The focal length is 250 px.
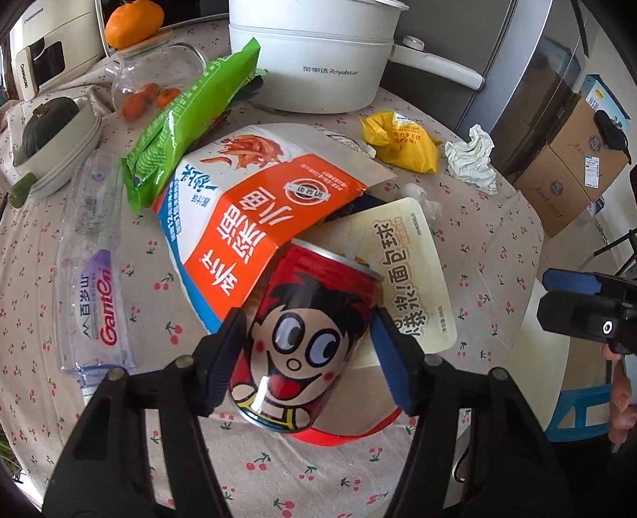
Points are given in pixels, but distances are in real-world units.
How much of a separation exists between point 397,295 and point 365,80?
0.262 metres

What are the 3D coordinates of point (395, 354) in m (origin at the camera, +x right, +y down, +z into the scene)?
(0.028, 0.035, 0.082)

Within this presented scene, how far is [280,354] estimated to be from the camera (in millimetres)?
92

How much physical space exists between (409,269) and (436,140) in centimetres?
23.0

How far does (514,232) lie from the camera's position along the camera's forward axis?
0.242 metres

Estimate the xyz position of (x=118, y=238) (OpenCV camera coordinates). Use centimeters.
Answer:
(-18.3, -1.8, 17.1)

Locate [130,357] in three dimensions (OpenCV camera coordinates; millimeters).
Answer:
(-120, 65, 116)

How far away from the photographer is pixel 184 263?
14.0 cm

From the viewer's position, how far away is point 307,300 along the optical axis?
0.092 m

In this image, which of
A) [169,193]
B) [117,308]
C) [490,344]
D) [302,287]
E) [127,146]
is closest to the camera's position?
[302,287]

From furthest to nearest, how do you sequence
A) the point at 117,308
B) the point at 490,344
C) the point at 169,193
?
the point at 490,344 → the point at 169,193 → the point at 117,308

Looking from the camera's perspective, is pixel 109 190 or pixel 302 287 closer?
pixel 302 287

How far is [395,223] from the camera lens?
134mm

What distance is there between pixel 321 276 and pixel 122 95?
35.7cm

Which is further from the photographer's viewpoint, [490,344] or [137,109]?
[137,109]

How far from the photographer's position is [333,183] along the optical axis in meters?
0.143

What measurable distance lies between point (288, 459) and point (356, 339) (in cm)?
10.5

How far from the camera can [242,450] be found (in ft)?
0.392

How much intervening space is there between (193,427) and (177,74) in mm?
376

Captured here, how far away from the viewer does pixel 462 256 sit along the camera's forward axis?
21.1 centimetres

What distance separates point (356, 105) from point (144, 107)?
0.302 meters

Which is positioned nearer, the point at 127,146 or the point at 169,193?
the point at 169,193

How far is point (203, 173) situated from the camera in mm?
140
